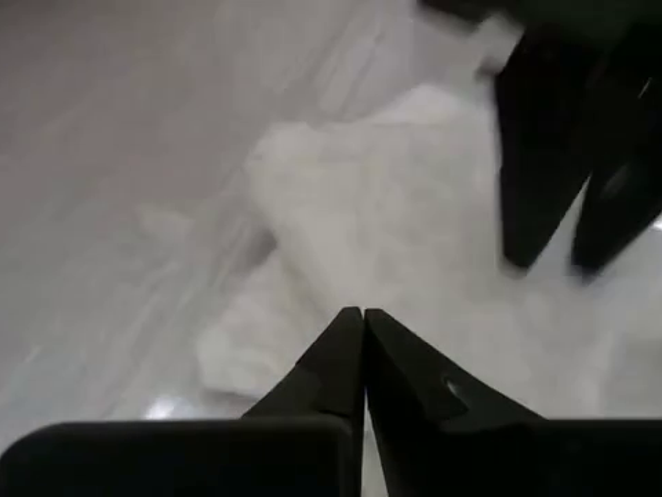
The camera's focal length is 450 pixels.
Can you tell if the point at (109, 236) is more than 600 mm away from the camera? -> No
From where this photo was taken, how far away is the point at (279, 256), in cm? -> Maybe 27.5 cm.
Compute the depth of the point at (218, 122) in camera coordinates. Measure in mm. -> I'd say 323 mm.
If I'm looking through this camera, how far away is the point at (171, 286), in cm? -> 25.0 cm from the camera.
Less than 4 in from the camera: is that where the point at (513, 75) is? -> No
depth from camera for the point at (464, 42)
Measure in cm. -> 44.6 cm from the camera.
